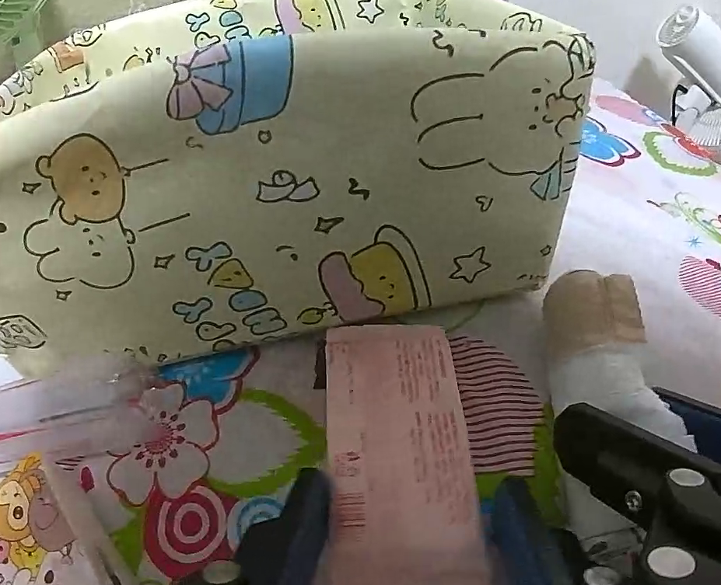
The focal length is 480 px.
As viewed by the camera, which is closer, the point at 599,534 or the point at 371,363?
the point at 599,534

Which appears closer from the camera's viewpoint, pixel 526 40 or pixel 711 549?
pixel 711 549

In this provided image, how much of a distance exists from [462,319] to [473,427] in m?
0.043

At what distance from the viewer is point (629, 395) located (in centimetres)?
11.2

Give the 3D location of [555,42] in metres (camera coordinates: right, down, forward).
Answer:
(0.047, -0.066, 0.103)

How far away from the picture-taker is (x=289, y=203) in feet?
0.394

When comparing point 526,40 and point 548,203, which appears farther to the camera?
point 548,203

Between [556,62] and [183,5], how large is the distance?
0.607 feet

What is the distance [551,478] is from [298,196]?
0.338 feet

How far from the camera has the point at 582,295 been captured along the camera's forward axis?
14.0 cm

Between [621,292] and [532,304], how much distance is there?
39 millimetres

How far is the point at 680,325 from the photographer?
0.160 metres

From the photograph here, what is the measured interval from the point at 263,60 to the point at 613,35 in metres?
0.786

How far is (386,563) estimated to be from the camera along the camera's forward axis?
0.330 ft

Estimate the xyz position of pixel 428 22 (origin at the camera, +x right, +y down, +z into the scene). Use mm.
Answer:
(29, -133, 206)

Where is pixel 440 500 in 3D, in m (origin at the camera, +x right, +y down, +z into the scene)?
(0.020, 0.052, 0.110)

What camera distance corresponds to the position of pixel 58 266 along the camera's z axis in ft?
0.357

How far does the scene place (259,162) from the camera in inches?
4.33

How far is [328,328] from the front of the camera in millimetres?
157

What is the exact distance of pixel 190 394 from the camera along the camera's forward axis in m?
0.148

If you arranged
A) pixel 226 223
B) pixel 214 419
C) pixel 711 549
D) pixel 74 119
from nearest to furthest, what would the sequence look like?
pixel 711 549, pixel 74 119, pixel 226 223, pixel 214 419

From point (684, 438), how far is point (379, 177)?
4.07 inches

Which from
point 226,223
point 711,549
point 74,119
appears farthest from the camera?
point 226,223
